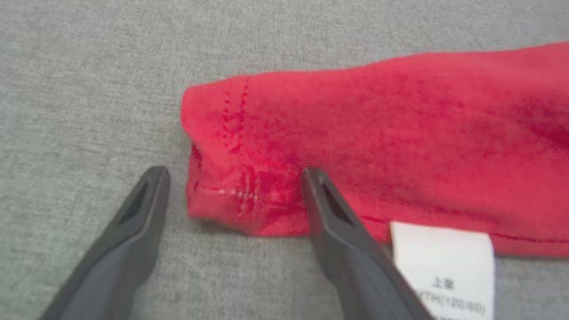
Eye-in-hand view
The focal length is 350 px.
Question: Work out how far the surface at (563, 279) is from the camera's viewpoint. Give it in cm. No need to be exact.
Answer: 11 centimeters

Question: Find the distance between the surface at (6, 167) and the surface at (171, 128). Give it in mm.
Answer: 49 millimeters

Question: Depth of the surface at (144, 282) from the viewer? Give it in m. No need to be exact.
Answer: 0.08 meters

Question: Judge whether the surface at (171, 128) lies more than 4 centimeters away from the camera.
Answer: Yep

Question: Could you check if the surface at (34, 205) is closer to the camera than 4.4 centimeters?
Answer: Nope

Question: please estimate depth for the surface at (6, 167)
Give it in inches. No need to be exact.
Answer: 4 inches

